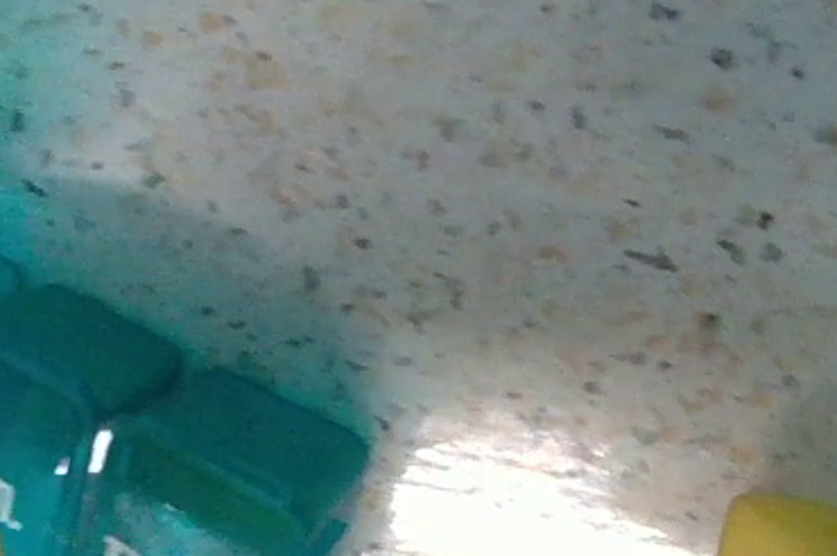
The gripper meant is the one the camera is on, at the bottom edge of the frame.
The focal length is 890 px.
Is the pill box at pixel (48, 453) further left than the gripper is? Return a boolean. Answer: true
